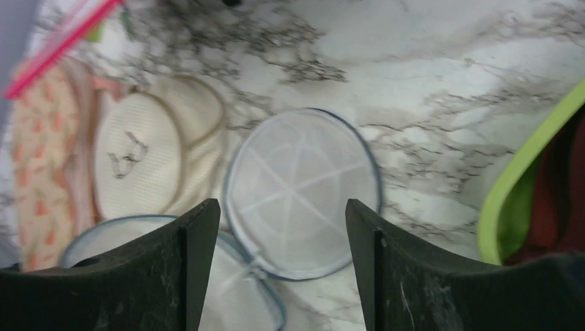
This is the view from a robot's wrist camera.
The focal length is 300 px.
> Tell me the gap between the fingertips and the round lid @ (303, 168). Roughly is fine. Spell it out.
Fifteen centimetres.
